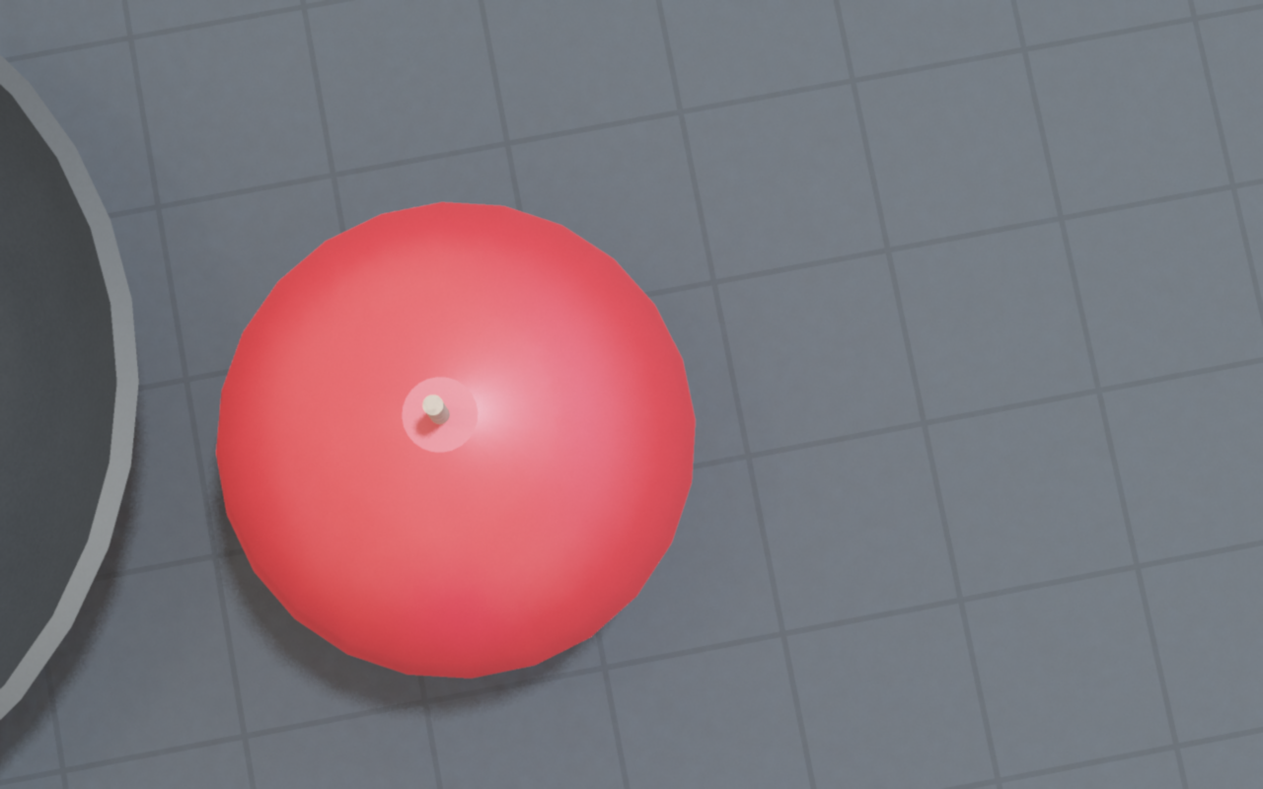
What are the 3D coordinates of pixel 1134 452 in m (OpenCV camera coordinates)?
(0.079, 0.009, 0.321)

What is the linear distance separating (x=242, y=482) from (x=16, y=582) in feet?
0.167

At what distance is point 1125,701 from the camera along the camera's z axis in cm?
31.6

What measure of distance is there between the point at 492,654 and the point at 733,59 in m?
0.110

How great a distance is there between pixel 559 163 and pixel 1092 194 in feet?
0.278

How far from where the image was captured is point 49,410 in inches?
12.09

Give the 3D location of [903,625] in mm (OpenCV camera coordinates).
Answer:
(42, 36, 318)

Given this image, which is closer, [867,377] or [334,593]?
[334,593]

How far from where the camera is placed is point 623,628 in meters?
0.317

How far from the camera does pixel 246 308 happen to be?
32.3cm

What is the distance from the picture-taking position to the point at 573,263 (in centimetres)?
27.4

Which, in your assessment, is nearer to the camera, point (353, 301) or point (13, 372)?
point (353, 301)

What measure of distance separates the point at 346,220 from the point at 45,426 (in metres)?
0.056

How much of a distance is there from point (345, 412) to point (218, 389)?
67 millimetres

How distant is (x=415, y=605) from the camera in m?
0.264

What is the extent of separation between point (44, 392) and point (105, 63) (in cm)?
5.6

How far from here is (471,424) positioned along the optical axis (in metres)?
0.259

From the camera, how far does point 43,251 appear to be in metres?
0.305

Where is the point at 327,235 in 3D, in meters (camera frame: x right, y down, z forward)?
(-0.048, -0.025, 0.325)

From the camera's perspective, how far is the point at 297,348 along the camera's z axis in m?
0.266
